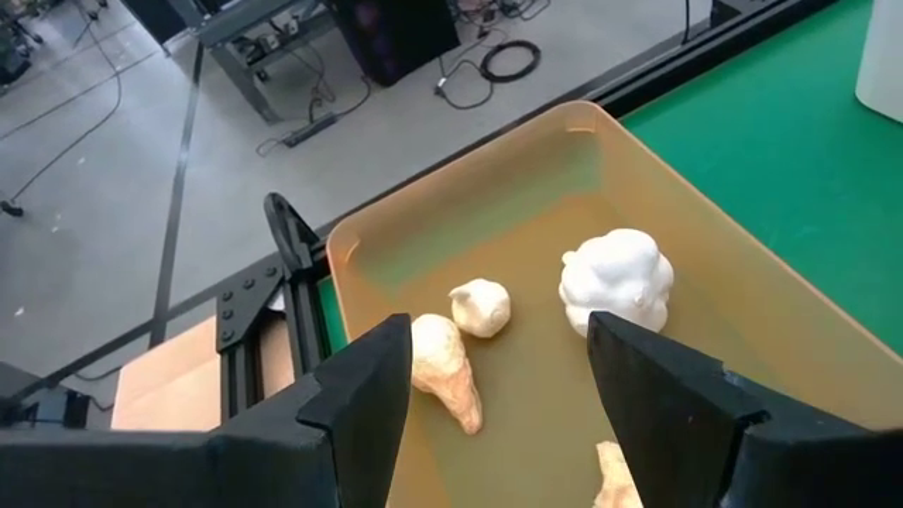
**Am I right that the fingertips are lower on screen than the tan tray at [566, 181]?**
yes

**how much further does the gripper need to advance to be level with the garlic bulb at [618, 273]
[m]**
0.108 metres

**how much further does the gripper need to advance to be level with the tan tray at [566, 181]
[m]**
0.216 metres

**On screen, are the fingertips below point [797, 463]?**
no

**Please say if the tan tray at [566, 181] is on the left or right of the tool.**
right

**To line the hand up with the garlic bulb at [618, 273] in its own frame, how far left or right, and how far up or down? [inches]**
2.7 inches to the right, 1.0 inches down

